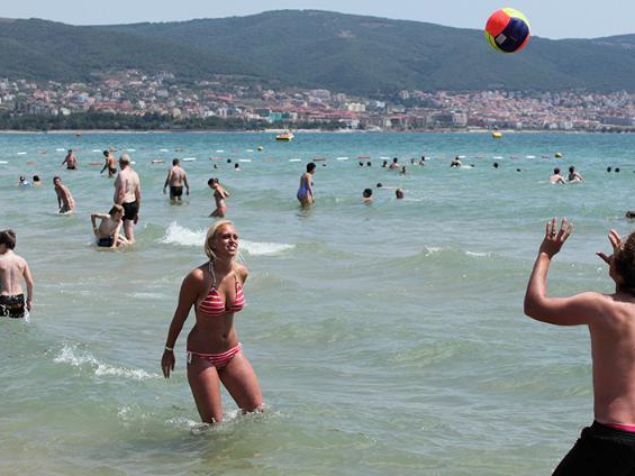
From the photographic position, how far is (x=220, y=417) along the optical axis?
20.8 ft

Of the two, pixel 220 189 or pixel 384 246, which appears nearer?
pixel 384 246

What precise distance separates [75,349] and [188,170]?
125 ft

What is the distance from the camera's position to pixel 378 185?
2859cm

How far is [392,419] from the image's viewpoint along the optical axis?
6.96m

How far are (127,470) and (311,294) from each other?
19.9ft

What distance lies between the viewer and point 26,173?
41274 mm

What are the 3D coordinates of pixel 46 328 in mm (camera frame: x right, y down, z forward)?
(-2462, 823, 9942)

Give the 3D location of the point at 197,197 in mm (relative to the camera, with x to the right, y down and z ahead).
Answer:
(-3256, -1112, 29493)

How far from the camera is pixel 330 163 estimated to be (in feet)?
178

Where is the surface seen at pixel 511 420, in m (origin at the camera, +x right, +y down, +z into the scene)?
(1.26, 1.18, 6.99)

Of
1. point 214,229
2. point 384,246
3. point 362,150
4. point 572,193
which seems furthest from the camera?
point 362,150

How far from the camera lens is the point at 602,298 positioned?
12.9 ft

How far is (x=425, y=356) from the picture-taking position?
8836 mm

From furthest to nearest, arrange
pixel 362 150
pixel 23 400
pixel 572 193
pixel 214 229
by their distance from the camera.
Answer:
pixel 362 150 > pixel 572 193 > pixel 23 400 > pixel 214 229

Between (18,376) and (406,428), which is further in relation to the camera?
(18,376)

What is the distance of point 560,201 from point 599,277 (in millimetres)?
14474

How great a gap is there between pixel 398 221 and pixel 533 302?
18.4 metres

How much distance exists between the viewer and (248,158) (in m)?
60.3

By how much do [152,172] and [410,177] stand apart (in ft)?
34.7

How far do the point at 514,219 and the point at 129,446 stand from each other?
1739 centimetres

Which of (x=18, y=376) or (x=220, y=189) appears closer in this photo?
(x=18, y=376)

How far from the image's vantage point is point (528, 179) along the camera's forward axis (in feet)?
124
